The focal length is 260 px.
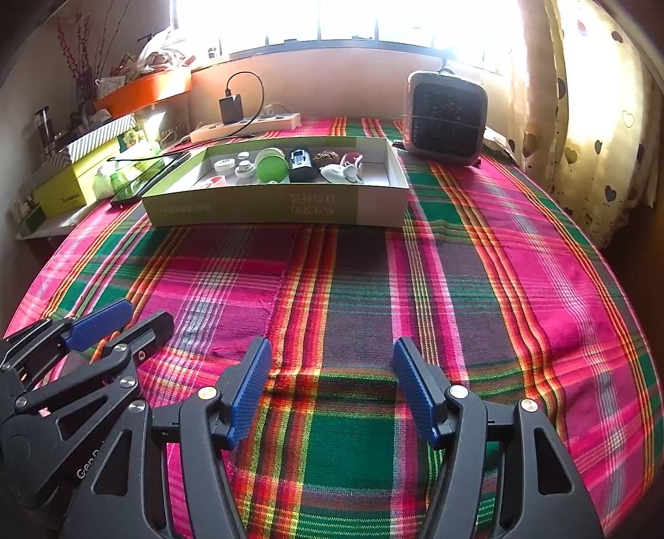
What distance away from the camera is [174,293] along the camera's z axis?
15.5 centimetres

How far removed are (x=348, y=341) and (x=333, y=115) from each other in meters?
0.612

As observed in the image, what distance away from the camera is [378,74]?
46.4cm

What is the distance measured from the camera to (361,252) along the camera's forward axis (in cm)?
17.9

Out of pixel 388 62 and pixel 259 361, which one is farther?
pixel 388 62

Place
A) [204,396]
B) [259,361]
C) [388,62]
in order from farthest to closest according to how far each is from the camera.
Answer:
1. [388,62]
2. [259,361]
3. [204,396]

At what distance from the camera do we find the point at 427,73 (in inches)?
9.34

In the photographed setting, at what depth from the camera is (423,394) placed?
0.075 metres

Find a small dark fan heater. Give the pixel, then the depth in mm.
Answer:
[446,118], 262 mm

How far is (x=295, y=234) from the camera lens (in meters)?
0.194

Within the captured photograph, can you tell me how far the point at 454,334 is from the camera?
0.130 meters

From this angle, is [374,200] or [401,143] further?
[401,143]

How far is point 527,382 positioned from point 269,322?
15.2 cm

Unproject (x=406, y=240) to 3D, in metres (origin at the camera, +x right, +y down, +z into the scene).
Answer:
(0.058, -0.029, 0.188)

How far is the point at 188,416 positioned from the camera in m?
0.060

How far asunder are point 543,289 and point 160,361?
27.0cm

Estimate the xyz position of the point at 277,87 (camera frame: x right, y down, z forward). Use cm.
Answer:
(-13.6, -49.1, 51.2)

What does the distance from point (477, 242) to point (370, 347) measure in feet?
0.444
